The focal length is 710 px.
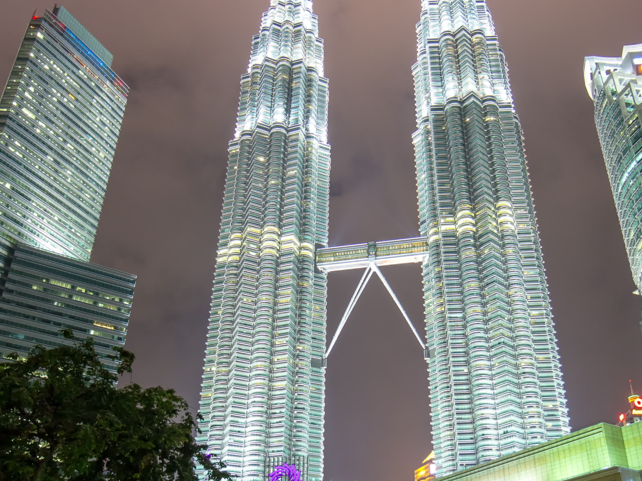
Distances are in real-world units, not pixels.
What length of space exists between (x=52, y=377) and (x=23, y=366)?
218 cm

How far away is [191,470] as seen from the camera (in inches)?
1900

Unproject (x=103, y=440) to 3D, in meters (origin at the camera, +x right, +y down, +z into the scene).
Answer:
(-12.64, 11.70, 42.28)

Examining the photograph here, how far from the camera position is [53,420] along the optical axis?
44.4 meters

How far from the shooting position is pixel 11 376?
45.4 metres

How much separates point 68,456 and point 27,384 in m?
6.88

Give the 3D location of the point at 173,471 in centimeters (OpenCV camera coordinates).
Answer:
(-968, 1531, 4751)

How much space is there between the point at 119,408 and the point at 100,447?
408cm

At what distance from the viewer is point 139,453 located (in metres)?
45.1

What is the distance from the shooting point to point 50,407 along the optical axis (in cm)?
4503

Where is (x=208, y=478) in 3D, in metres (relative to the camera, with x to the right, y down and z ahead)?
(-7.95, 17.02, 51.21)

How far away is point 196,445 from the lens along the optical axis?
50.4m

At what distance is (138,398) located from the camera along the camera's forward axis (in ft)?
156

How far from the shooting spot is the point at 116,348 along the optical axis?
5119cm

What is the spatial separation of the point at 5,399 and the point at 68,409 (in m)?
3.71

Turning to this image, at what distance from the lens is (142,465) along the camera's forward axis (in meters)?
43.5
